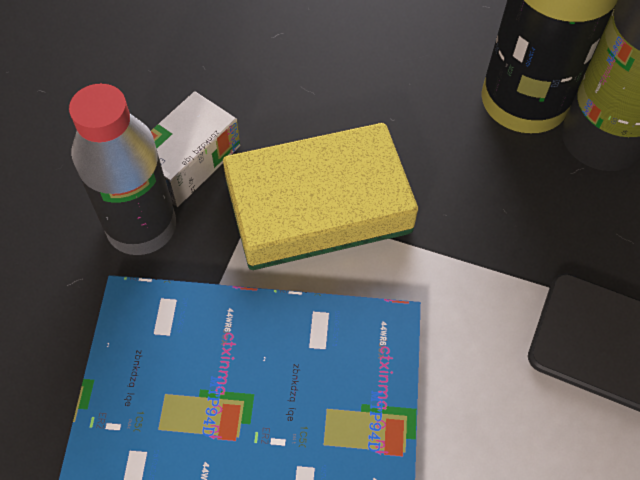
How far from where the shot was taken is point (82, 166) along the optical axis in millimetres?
455

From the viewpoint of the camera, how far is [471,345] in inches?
19.75

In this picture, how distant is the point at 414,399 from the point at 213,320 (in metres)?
0.131

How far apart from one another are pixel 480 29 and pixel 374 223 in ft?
0.709

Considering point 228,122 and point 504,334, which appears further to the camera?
point 228,122

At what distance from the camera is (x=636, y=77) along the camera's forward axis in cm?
48.7

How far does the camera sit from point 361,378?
1.567 ft

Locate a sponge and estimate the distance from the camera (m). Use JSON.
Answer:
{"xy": [319, 195], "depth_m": 0.519}

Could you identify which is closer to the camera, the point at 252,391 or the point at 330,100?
the point at 252,391

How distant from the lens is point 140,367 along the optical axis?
1.573 feet

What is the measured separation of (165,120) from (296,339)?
0.177m

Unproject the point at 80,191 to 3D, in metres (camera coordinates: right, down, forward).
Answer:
(-0.166, -0.034, 0.556)

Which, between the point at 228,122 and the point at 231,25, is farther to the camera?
the point at 231,25

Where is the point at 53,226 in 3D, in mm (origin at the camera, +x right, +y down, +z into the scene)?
(-180, -9, 542)

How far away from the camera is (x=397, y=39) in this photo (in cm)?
62.7

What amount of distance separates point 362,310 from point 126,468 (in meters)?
0.166

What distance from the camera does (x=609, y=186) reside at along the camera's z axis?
0.562m

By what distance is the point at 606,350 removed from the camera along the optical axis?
492 mm
